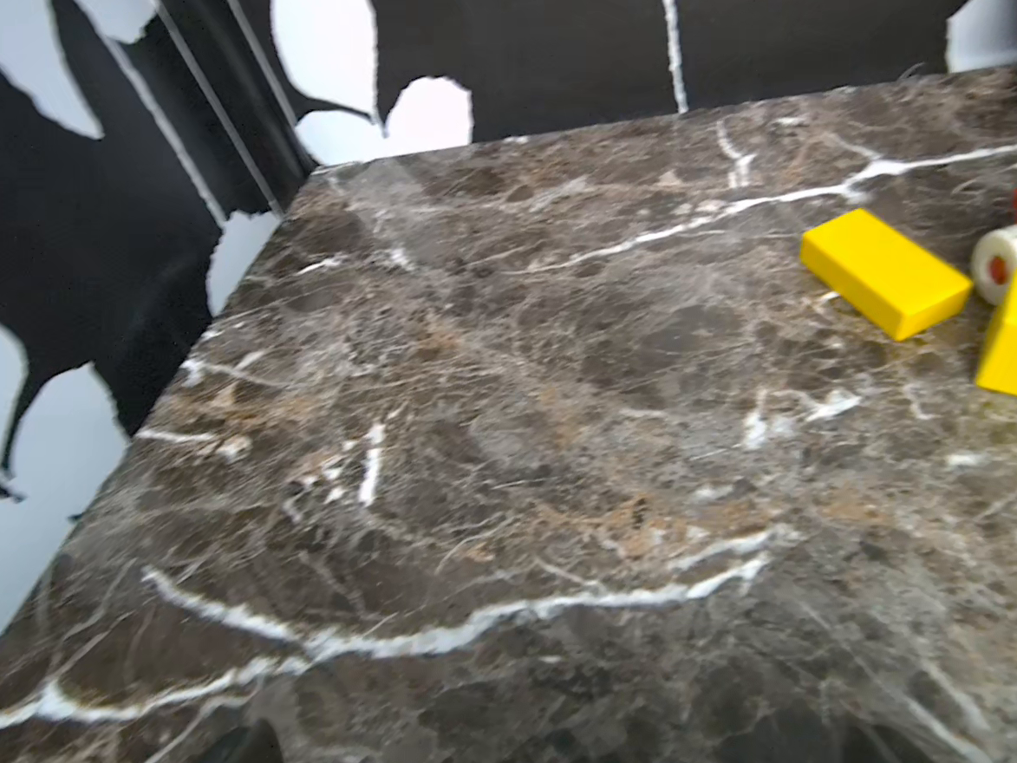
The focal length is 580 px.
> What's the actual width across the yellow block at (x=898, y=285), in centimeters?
3.5 centimeters
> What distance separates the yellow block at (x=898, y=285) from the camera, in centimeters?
21.9 centimeters
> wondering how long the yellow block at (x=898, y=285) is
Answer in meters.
0.062 meters
